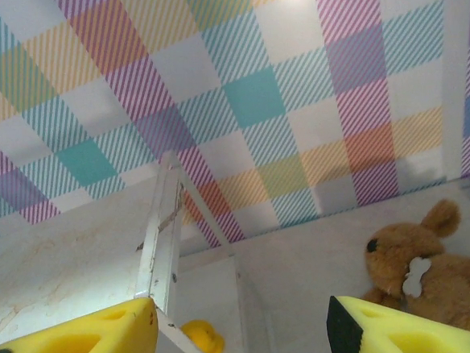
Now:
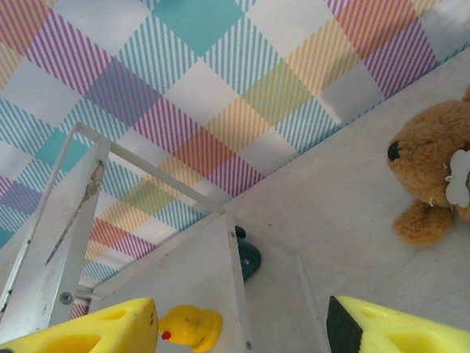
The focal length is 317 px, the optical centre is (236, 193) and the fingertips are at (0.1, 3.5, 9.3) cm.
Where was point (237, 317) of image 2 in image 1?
[240, 342]
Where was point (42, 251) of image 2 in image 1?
[121, 239]
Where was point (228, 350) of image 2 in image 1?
out of view
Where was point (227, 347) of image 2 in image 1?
out of view
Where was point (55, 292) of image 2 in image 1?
[169, 271]
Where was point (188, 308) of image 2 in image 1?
[206, 324]
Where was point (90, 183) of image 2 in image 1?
[179, 198]
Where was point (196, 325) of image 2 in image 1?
[212, 338]
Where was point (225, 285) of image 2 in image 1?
[230, 314]
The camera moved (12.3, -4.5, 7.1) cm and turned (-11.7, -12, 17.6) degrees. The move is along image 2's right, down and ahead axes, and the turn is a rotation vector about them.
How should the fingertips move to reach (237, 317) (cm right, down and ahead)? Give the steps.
Same point in image 1: (240, 342)
Lens distortion: small
With the camera's turn undone = (240, 342) rotated by (11.7, 12, -17.6) degrees = (339, 256)
Parallax in x = 339 - 237 = 102 px
Pixels from centre = 339 - 236 = 103 px
Depth = (focal length × move right - pixels from centre × move ahead) / parallax = (317 × 12.3 - 103 × 7.1) / 102 = (3899.1 - 731.3) / 102 = 3167.8 / 102 = 31.1 cm
Right of the camera = (x - centre x) × depth / focal length = (237 - 236) × 31.1 / 317 = 0.1 cm
Down from the camera = (y - centre y) × depth / focal length = (317 - 193) × 31.1 / 317 = 12.2 cm
From the fingertips = (right, down, depth) - fingertips = (0.1, 12.2, 31.1) - (0.1, 3.5, 9.3) = (0.0, 8.7, 21.8) cm
Would closing now pinch that exact spot? no
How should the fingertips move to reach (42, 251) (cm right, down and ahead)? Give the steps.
Same point in image 1: (121, 239)
Lens distortion: small
With the camera's turn undone = (121, 239) rotated by (11.7, 12, -17.6) degrees = (201, 195)
Parallax in x = 201 - 42 = 159 px
Pixels from centre = 201 - 236 = -35 px
Depth = (focal length × move right - pixels from centre × move ahead) / parallax = (317 × 12.3 - (-35) × 7.1) / 159 = (3899.1 - (-248.5)) / 159 = 4147.6 / 159 = 26.1 cm
Right of the camera ≈ -16.2 cm
Down from the camera ≈ 4.8 cm
From the fingertips = (right, down, depth) - fingertips = (-16.2, 4.8, 26.1) - (0.1, 3.5, 9.3) = (-16.3, 1.3, 16.8) cm
Would closing now pinch that exact spot? no
